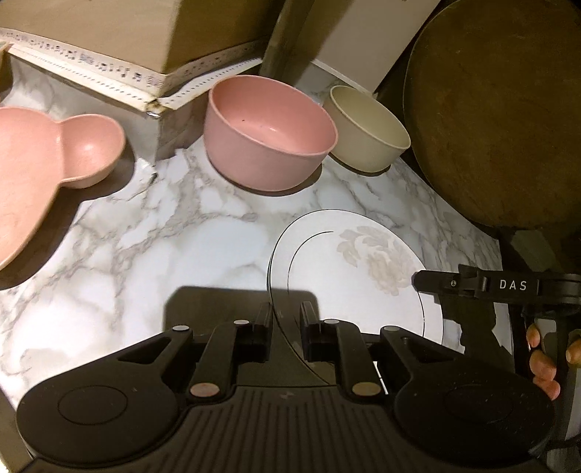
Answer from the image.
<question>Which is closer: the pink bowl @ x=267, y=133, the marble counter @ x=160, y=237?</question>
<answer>The marble counter</answer>
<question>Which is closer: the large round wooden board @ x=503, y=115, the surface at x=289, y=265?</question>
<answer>The surface at x=289, y=265</answer>
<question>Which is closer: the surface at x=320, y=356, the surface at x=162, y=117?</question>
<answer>The surface at x=320, y=356</answer>
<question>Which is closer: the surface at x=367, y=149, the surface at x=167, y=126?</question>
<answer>The surface at x=167, y=126</answer>
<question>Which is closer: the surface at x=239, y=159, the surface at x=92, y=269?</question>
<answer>The surface at x=92, y=269</answer>
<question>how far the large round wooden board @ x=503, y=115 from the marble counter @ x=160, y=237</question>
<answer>41.7cm</answer>
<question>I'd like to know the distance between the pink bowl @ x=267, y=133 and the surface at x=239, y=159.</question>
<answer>9.5cm</answer>
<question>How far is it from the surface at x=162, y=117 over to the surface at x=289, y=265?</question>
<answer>14.4cm</answer>
